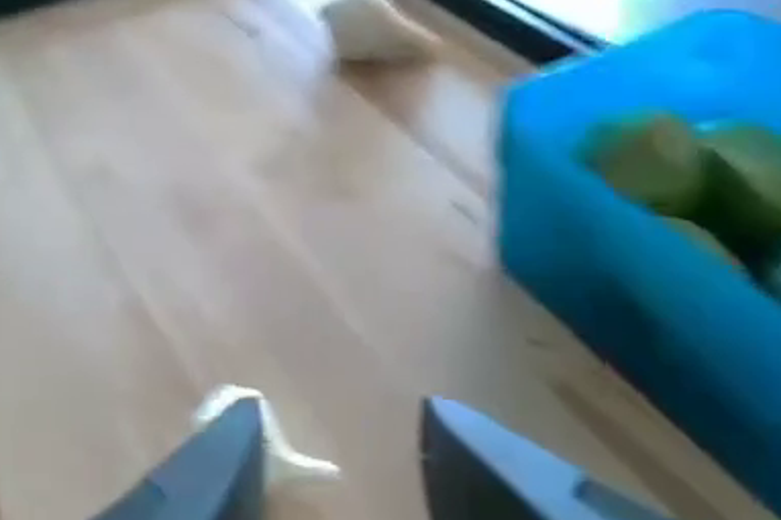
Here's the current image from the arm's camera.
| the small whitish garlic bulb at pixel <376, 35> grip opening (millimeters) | 35 |
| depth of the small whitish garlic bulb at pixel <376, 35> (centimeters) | 35 |
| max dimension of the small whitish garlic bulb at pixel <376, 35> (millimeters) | 49 |
